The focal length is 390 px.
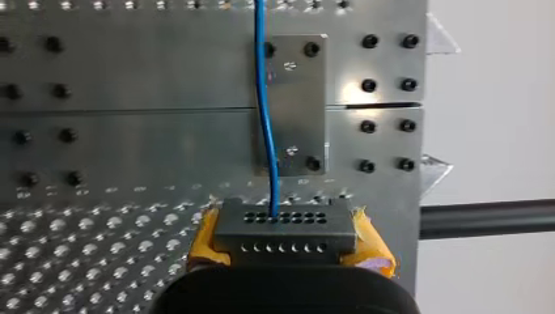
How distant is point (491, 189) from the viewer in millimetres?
353

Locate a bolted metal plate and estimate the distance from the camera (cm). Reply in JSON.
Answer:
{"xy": [301, 64], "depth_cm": 27.4}

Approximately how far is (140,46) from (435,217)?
0.275 metres

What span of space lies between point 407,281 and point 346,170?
0.109 meters

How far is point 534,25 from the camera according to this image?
1.039 feet

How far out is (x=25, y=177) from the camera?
276mm

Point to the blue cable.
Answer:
(265, 118)

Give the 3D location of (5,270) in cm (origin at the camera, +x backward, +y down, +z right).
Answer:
(-28.9, 7.5, -20.0)

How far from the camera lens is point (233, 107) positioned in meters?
0.280

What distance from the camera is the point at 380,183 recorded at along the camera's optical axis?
30.3 cm

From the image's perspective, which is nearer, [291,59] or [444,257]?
[291,59]

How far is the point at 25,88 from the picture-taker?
263 millimetres

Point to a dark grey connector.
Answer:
[286,225]

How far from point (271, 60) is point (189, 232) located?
0.140 meters

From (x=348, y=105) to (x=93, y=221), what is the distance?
0.205 m

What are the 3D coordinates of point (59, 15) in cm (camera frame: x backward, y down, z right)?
(-25.6, -9.9, -14.2)

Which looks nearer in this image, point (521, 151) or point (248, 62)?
point (248, 62)

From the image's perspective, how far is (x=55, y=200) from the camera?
0.281 metres

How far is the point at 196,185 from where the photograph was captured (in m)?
0.289

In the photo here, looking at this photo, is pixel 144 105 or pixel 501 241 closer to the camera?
pixel 144 105
